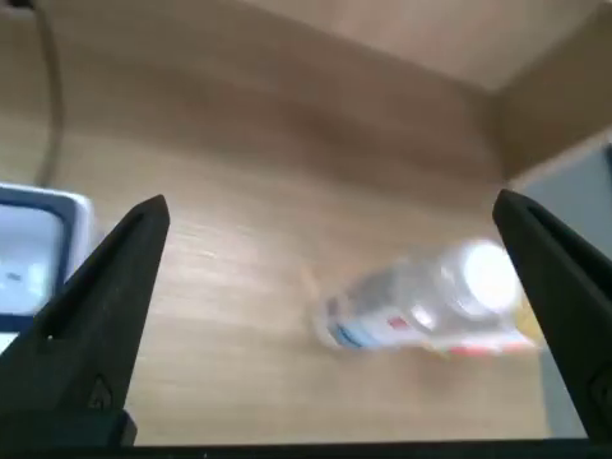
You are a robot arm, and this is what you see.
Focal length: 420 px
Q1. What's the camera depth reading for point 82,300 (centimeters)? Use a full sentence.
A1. The range from the camera to point 82,300 is 8.0 cm.

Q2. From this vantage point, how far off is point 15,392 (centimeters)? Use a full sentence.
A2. In this image, the depth of point 15,392 is roughly 6.3 cm.

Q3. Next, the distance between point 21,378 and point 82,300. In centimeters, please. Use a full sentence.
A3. The distance of point 21,378 from point 82,300 is about 1.8 cm.

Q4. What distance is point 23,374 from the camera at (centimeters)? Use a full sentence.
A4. The camera is separated from point 23,374 by 6.5 cm.

